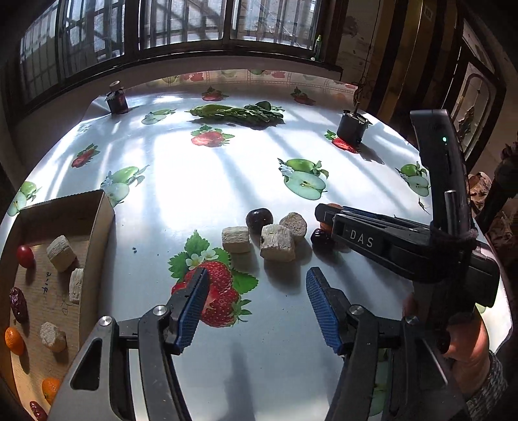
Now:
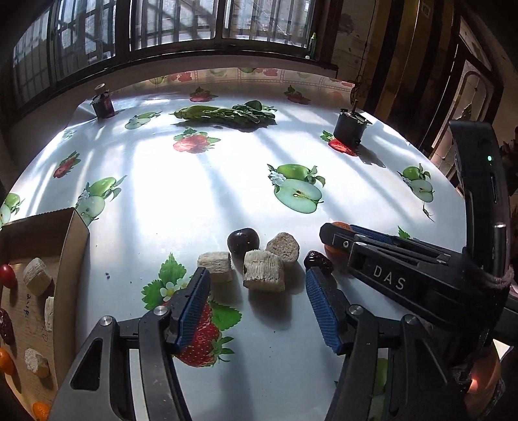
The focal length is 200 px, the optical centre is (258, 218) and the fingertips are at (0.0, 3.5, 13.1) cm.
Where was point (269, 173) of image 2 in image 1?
[279, 165]
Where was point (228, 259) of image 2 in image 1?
[247, 232]
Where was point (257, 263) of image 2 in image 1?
[273, 234]
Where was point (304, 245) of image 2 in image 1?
[310, 225]
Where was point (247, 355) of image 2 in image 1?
[263, 316]
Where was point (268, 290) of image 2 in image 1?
[280, 260]
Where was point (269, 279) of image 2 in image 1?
[283, 247]
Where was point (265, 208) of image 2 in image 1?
[277, 194]
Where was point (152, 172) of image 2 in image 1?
[173, 162]
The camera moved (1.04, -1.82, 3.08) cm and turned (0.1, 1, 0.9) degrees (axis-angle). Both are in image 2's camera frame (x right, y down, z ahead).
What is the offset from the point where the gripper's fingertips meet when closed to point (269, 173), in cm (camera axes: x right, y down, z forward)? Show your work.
Match in image 1: (279, 165)
Lens distortion: small
With the camera's turn undone = (279, 165) rotated by (-0.1, -1, -0.9) degrees = (275, 165)
Shift in y = 165 - 173 = -8 px, too small to triangulate
Estimated depth ~ 25.1 cm
Right of the camera ~ 1.5 cm
Down from the camera ~ -5.8 cm
Offset = (right, down, depth) - fingertips = (1.5, -5.8, 25.1) - (0.0, 3.5, 13.1) = (1.5, -9.3, 12.0) cm
Would closing now pinch that exact spot? no
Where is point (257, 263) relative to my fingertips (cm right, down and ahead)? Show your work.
Match in image 1: (273, 234)
Lens distortion: small
With the camera's turn undone = (273, 234) rotated by (-0.1, -1, -0.9) degrees = (270, 234)
Shift in y = 234 - 263 = -29 px
Pixels from centre = 234 - 218 = 16 px
Depth = (focal length * move down - pixels from centre * move ahead) / shift = (200 * (-1.82) - 16 * 3.08) / (-29) = (-364 - 49.28) / (-29) = -413.28 / (-29) = 14.3 cm
Right of the camera = (x - centre x) * depth / focal length = (257 - 258) * 14.3 / 200 = -0.1 cm
Down from the camera = (y - centre y) * depth / focal length = (263 - 218) * 14.3 / 200 = 3.2 cm
Offset = (right, down, depth) - fingertips = (-0.1, 3.2, 14.3) - (0.0, 3.5, 13.1) = (-0.1, -0.3, 1.2) cm
Would closing now pinch that exact spot? maybe
